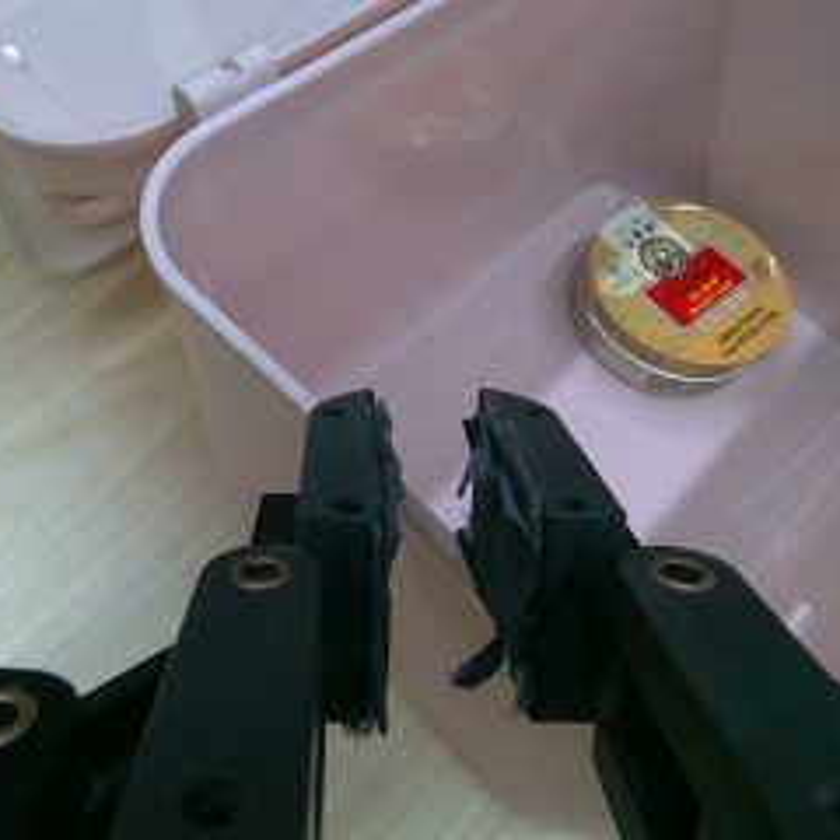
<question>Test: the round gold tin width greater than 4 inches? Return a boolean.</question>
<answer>false</answer>
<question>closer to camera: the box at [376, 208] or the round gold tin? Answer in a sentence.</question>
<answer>Depth-wise, of the box at [376, 208] and the round gold tin, the nearer is the box.</answer>
